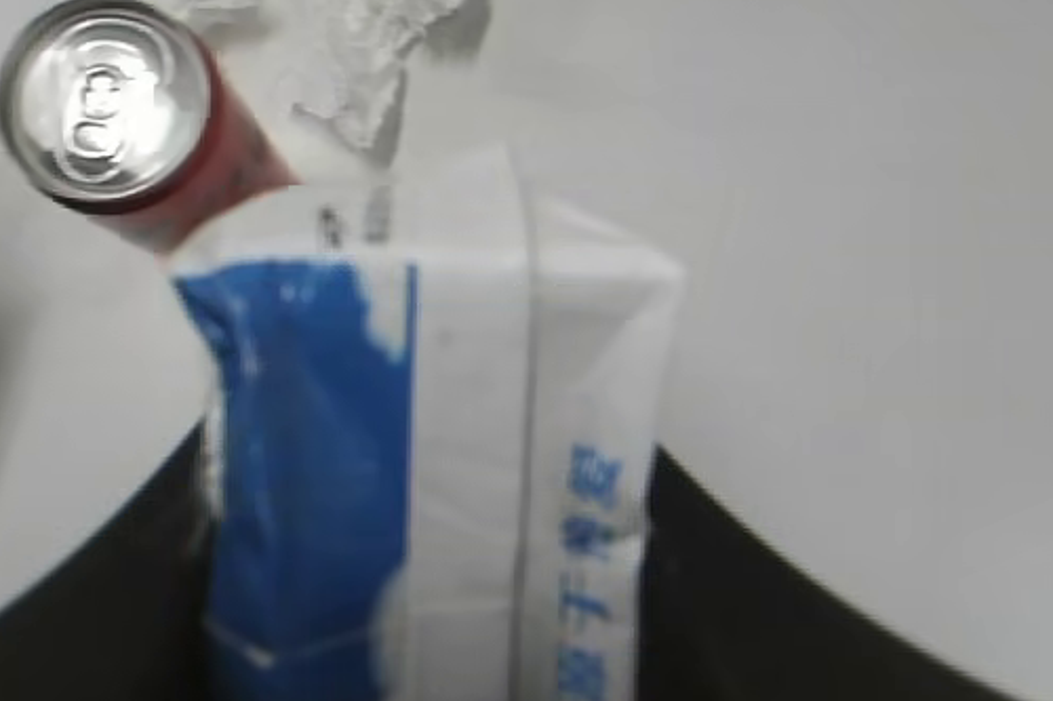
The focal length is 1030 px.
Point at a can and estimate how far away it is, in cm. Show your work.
Position in the image: (121, 118)
Edges: (36, 186), (216, 65)
Size in the image = sqrt((216 - 36)**2 + (186 - 65)**2) = 217 px
Real size ~ 5.2 cm
Depth = focal length * real size / size in the image = 1030 * 5.2 / 217 = 24.7 cm
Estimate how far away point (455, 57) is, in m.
0.398
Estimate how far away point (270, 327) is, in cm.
7.3
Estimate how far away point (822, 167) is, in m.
0.383
